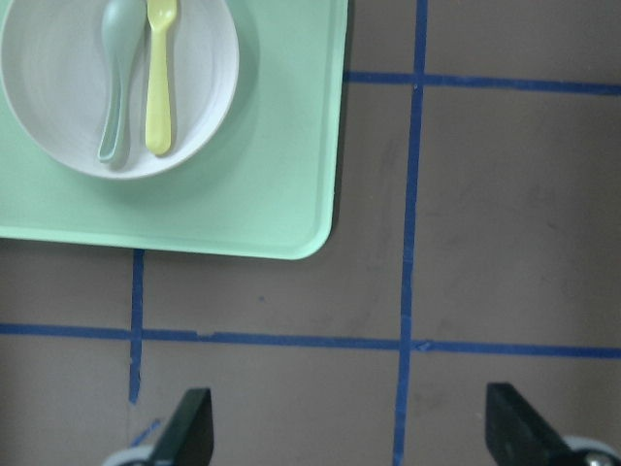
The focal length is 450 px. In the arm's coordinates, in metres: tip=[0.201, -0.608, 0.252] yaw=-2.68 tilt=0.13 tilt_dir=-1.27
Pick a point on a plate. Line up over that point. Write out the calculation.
Plate: pixel (52, 60)
Spot straight below the gripper: (323, 305)
Offset right in the image ≈ -0.231 m
Offset up in the image ≈ 0.220 m
Image right, in the arm's axes = (cos(yaw), sin(yaw)) = (cos(-2.68), sin(-2.68)) = (-0.895, -0.445)
Image up, in the arm's axes = (-sin(yaw), cos(yaw)) = (0.445, -0.895)
Move = offset right × image right + offset up × image up = -0.231 × (-0.895, -0.445) + 0.220 × (0.445, -0.895) = (0.305, -0.094) m
Goal = tip + move = (0.201, -0.608) + (0.305, -0.094) = (0.506, -0.702) m
Distance to move = √(0.305² + (-0.094)²) = 0.319 m
Lined up before moving (within 0.02 m)? 0.319 ≥ 0.02, so no
